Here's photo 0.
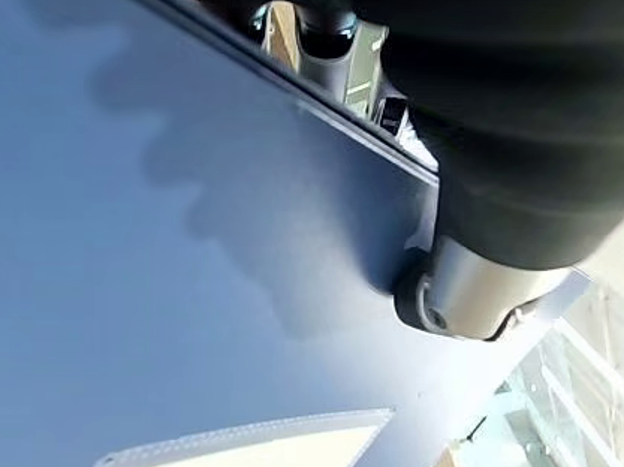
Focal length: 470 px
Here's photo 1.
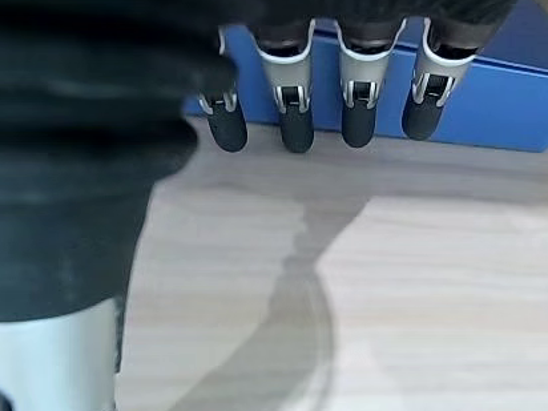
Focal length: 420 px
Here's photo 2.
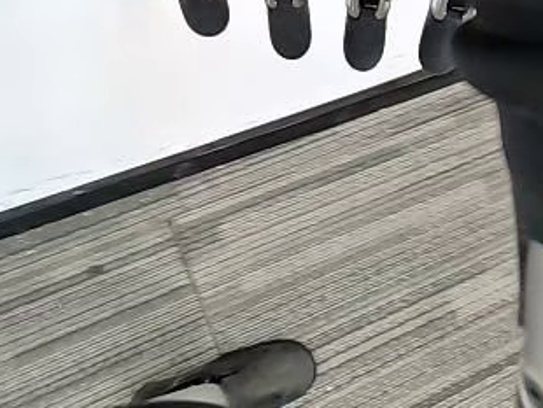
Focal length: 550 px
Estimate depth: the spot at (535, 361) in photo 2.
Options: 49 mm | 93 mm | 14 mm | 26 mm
93 mm

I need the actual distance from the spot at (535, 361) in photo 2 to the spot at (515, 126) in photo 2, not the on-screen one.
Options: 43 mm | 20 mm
43 mm

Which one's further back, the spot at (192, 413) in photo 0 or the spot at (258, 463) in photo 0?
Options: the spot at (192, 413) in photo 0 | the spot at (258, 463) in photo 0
the spot at (258, 463) in photo 0

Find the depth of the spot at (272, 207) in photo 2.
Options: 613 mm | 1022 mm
613 mm

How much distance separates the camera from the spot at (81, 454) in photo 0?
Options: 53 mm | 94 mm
94 mm

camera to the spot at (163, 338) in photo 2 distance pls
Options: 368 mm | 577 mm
577 mm

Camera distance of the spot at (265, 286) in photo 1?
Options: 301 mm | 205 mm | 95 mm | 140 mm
140 mm

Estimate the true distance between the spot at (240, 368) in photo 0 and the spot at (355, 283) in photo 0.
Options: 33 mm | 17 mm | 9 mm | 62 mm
33 mm

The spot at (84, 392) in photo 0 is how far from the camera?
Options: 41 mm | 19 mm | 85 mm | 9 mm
85 mm

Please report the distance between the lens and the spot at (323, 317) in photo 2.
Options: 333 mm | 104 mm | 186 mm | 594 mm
594 mm

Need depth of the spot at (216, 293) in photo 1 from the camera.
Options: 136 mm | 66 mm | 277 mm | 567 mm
136 mm

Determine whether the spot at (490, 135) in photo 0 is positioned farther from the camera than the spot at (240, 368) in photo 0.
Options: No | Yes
No

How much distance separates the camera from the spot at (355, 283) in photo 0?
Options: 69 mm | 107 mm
107 mm

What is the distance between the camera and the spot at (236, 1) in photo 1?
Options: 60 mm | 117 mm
60 mm

